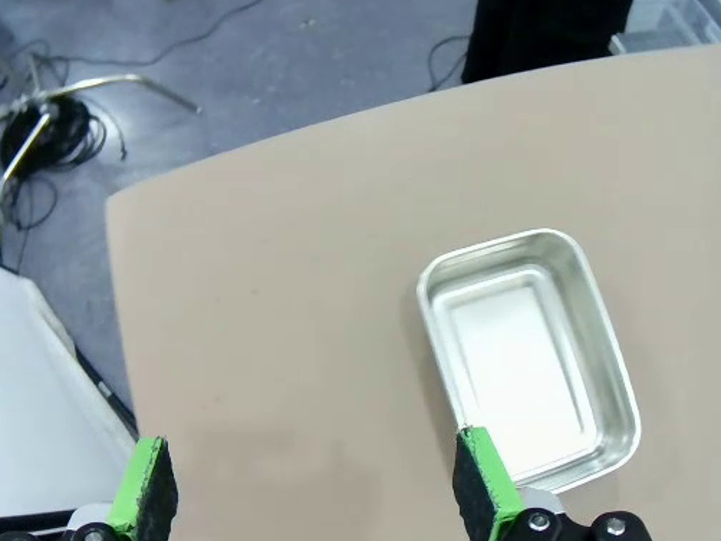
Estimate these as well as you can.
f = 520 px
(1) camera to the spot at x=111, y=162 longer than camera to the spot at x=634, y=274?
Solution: yes
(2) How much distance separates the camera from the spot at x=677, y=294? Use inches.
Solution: 15.6
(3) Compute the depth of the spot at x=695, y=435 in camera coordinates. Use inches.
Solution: 14.4
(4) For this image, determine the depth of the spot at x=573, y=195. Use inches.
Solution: 16.8
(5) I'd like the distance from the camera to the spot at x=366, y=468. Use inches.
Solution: 15.1
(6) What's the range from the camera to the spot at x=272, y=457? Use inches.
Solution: 15.4
